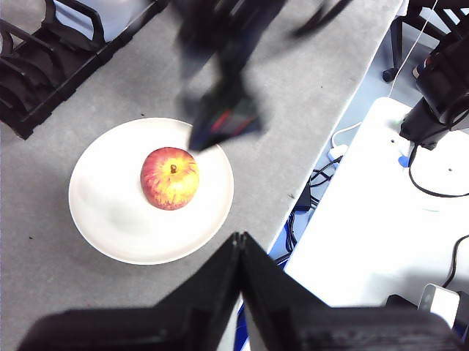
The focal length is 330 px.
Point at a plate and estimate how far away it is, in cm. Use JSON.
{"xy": [113, 215], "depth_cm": 41.8}
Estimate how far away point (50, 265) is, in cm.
39.0
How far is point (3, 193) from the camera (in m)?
0.421
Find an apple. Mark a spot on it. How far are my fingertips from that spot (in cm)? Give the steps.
Where the fingertips would meet: pixel (239, 243), depth ≈ 13.3 cm
Apple: pixel (170, 170), depth ≈ 40.6 cm
Ahead = object depth − fingertip depth = 40.6 − 13.3 = 27.3 cm
Right of the fingertips ≈ -8.5 cm
Down from the fingertips ≈ -3.4 cm
Straight-line distance = √(ahead² + right² + down²) = √(27.3² + (-8.5)² + (-3.4)²) = 28.8 cm
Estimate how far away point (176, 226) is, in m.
0.422
